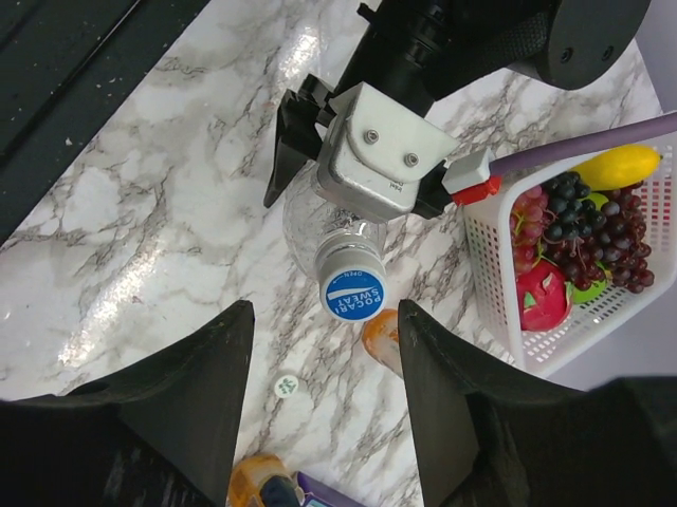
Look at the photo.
How many cm is the marble from the camera along each axis? The axes are x right, y down, z forward; give signed x, y, z.
Answer: -17.0, -2.1, 37.6
Report the vector from the camera to the bottle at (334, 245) as three numbers in cm, with axes x right, y down, z forward.
Answer: -0.3, -0.4, 18.5
